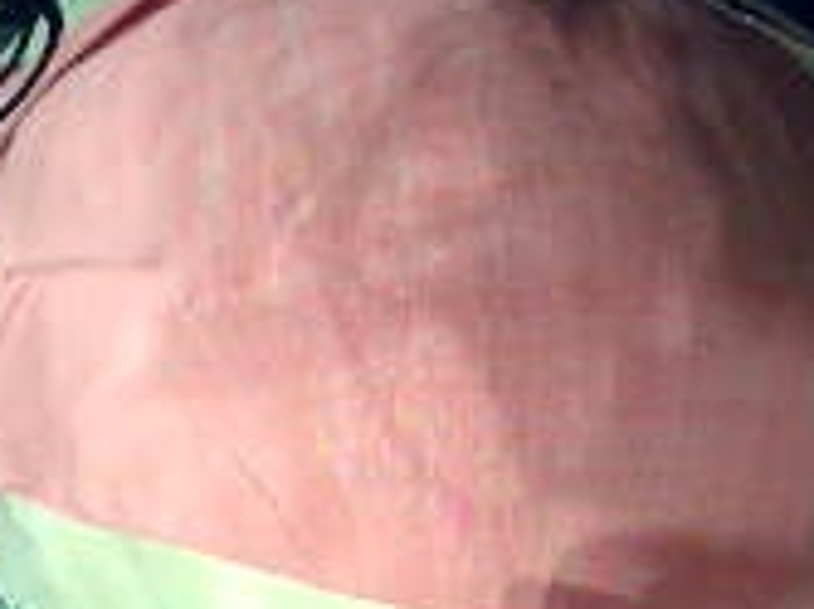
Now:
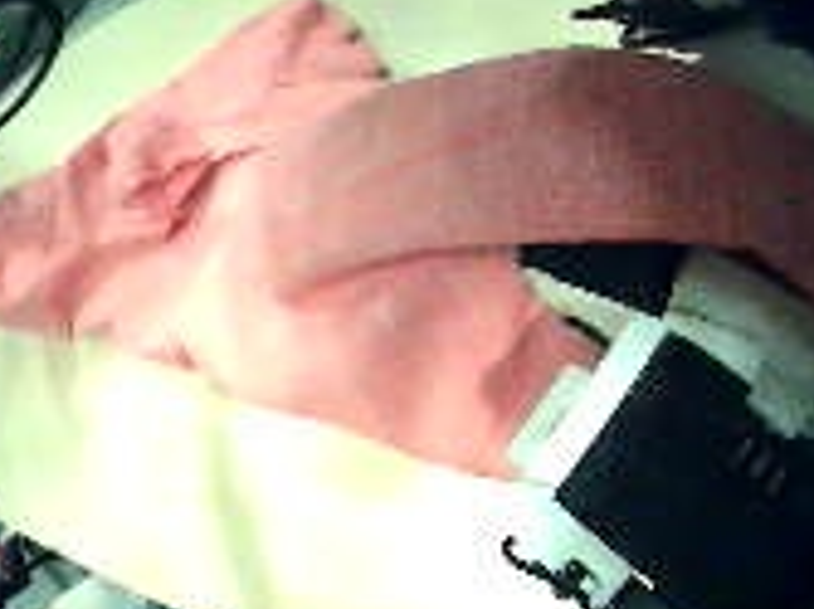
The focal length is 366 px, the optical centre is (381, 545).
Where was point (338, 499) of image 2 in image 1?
out of view
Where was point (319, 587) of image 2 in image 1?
out of view
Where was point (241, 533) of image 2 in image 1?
out of view
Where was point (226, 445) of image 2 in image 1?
out of view
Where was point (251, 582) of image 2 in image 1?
out of view
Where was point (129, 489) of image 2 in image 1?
out of view
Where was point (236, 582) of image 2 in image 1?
out of view
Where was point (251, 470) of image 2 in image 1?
out of view
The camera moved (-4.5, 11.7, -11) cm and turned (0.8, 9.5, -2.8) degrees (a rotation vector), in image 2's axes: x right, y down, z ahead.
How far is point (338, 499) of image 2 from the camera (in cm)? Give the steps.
Match in image 1: out of view, so can't triangulate
Estimated depth ≈ 27.8 cm
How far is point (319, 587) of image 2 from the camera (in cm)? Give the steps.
Match in image 1: out of view, so can't triangulate
Estimated depth ≈ 32.7 cm
